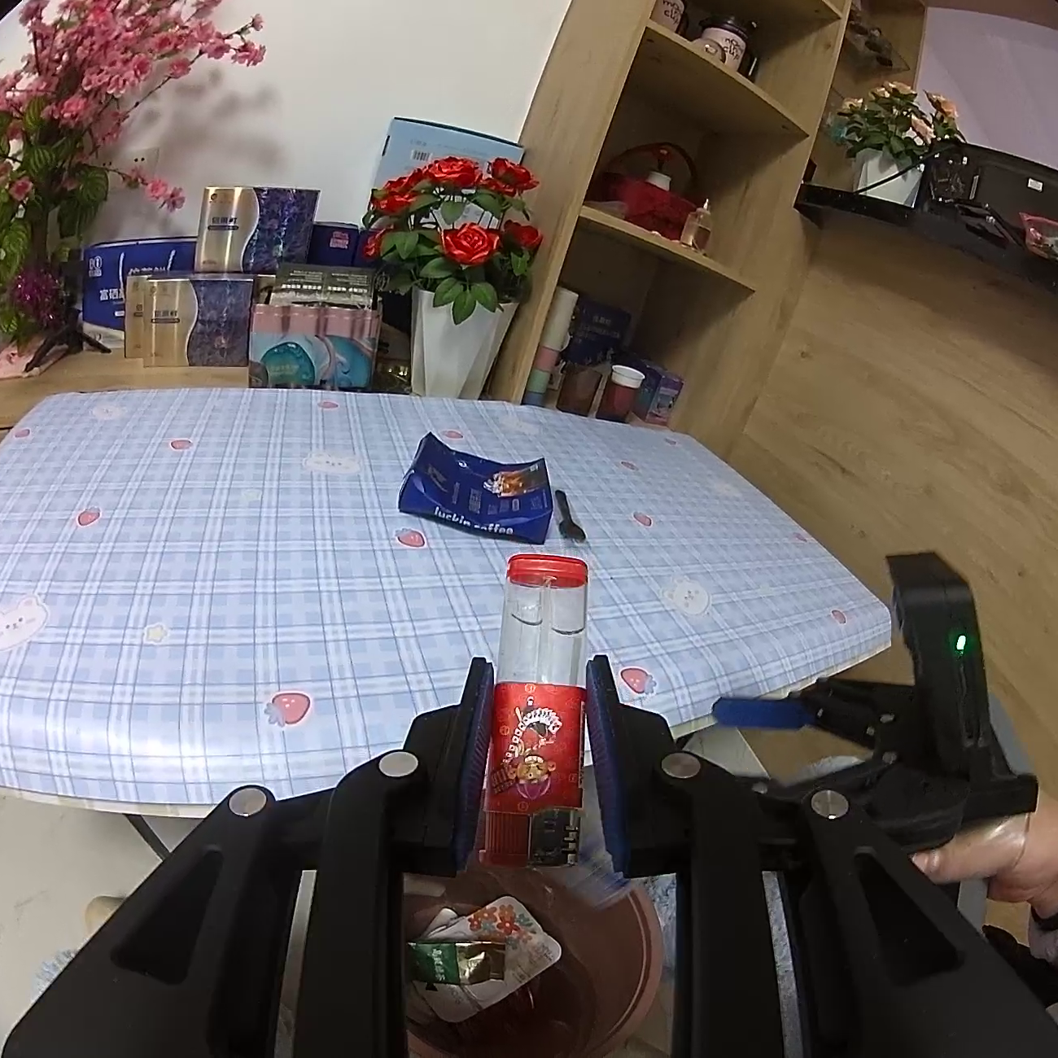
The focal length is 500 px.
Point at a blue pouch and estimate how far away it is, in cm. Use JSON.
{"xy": [465, 490], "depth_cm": 51.3}
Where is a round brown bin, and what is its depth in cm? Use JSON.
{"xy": [622, 949], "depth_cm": 35.6}
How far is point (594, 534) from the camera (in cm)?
55.3
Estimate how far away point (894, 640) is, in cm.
71.0
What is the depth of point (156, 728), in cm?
22.0
